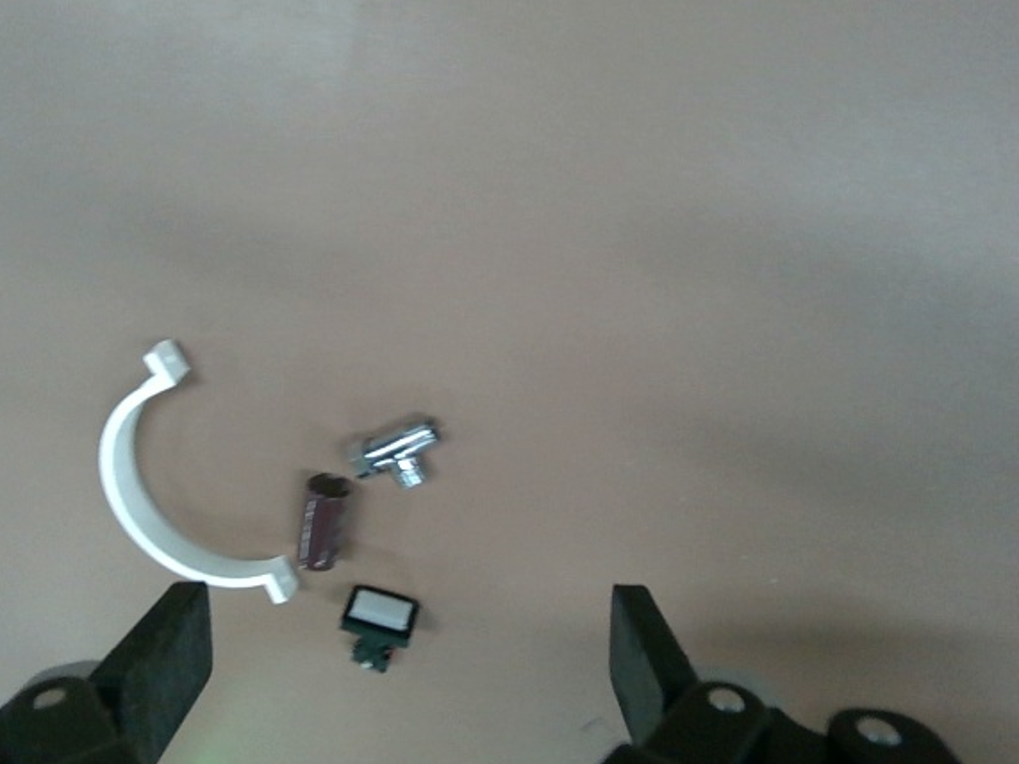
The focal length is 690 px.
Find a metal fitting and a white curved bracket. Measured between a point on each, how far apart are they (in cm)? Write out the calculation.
Metal fitting: pixel (395, 454), depth: about 44.5 cm
White curved bracket: pixel (129, 498), depth: about 49.0 cm
Difference in the image plane: about 19.7 cm
Depth difference = 49.0 - 44.5 = 4.5 cm
Total distance = sqrt(difference in the image plane^2 + depth difference^2) = sqrt(19.7^2 + 4.5^2) = 20.2 cm
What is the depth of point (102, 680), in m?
0.115
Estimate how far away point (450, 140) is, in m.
0.396
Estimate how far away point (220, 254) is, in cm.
43.8
